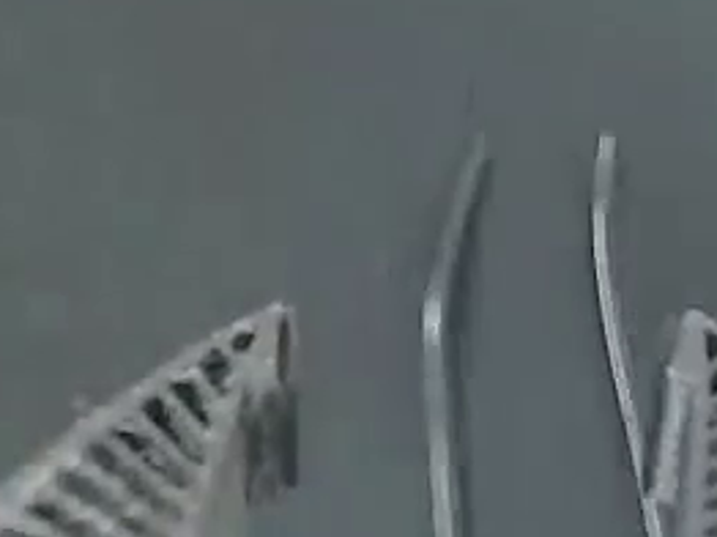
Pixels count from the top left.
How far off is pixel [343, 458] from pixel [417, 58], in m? That's roughly 0.115 m.
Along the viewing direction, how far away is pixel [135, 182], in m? 0.332 m or so.
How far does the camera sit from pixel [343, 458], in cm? Approximately 32.3 cm.
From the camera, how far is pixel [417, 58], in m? 0.356 m.
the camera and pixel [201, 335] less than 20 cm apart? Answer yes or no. no
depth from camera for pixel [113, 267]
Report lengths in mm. 326 mm from the camera.
